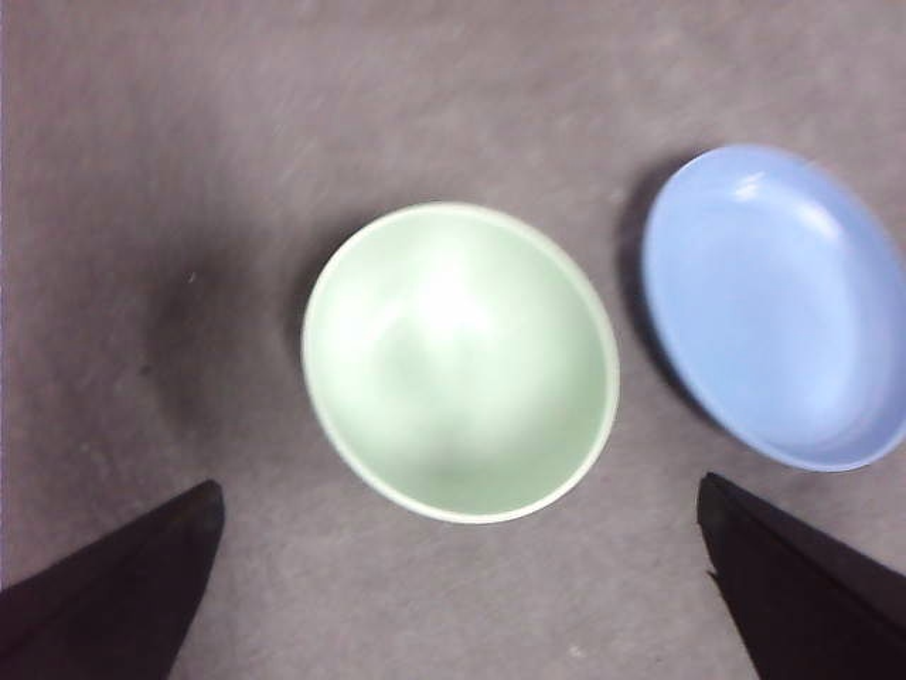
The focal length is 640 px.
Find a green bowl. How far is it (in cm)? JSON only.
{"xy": [460, 364], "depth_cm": 31.3}
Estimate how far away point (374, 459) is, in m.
0.256
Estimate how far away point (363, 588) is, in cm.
27.7
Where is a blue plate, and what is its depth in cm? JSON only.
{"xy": [775, 279], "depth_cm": 40.3}
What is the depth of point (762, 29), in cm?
48.5
